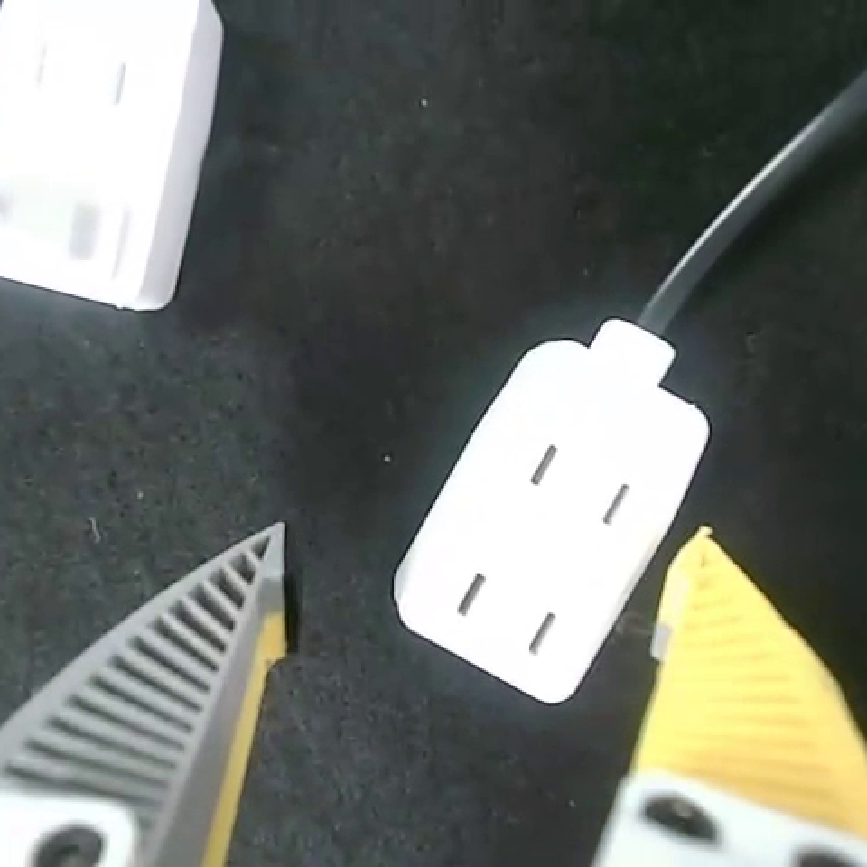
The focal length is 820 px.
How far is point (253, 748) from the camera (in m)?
0.147
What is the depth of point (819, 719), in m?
0.089
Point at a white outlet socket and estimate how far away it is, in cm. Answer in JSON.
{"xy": [555, 524], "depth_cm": 11.7}
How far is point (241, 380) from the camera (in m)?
0.142
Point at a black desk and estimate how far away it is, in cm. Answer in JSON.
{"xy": [49, 506], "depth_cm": 14.6}
